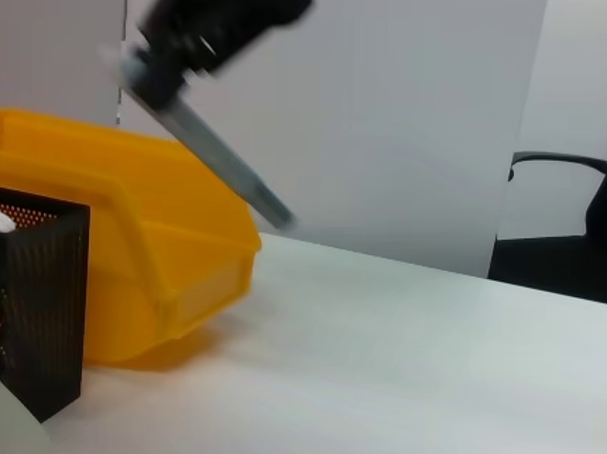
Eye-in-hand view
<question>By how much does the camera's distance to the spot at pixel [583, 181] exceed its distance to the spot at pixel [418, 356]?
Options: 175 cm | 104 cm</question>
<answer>175 cm</answer>
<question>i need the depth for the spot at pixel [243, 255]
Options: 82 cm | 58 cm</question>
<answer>58 cm</answer>
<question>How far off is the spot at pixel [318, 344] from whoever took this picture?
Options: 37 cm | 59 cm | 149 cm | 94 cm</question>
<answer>59 cm</answer>
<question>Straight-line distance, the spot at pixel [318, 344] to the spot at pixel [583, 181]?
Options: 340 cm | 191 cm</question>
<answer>191 cm</answer>
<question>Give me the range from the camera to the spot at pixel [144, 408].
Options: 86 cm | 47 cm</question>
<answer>47 cm</answer>
